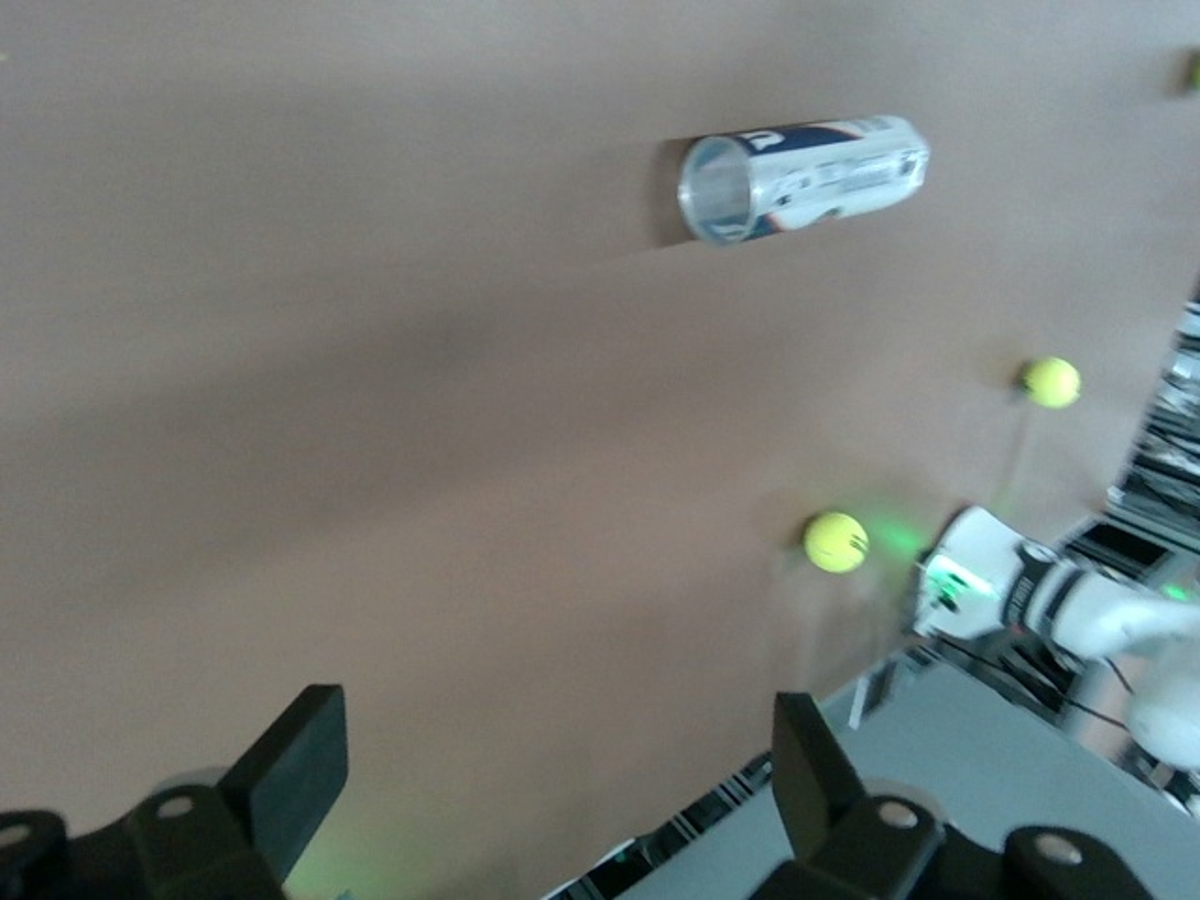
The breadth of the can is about 71 millimetres.
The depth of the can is 521 millimetres.
